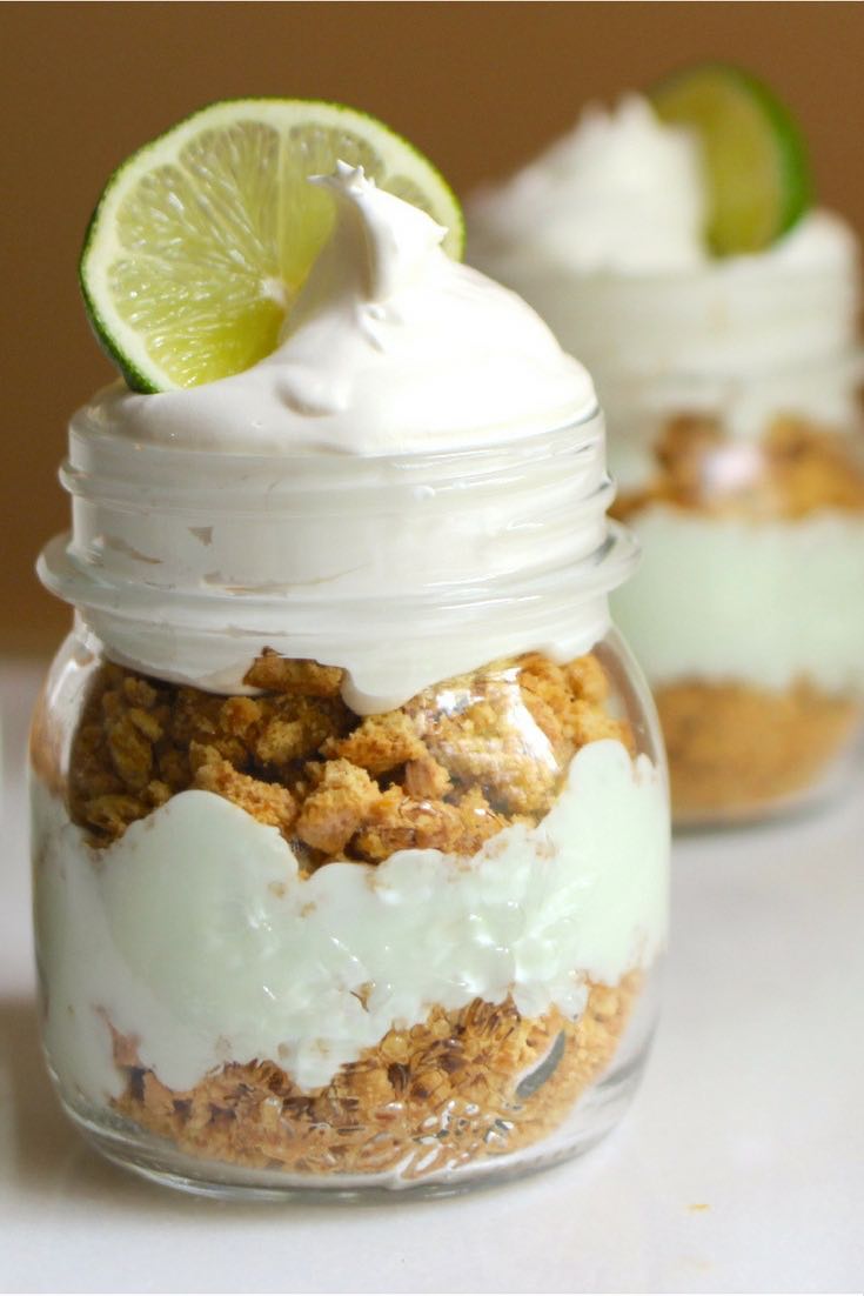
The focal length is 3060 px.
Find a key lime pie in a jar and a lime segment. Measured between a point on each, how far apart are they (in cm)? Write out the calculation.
Key lime pie in a jar: pixel (335, 690), depth ≈ 38.1 cm
Lime segment: pixel (230, 232), depth ≈ 40.5 cm
Offset across the image ≈ 6.2 cm
Depth offset = 40.5 − 38.1 = 2.4 cm
Straight-line distance = √(offset across the image² + depth offset²) = √(6.2² + 2.4²) = 6.6 cm
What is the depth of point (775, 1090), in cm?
44.0
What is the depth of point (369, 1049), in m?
0.382
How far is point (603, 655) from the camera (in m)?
0.415
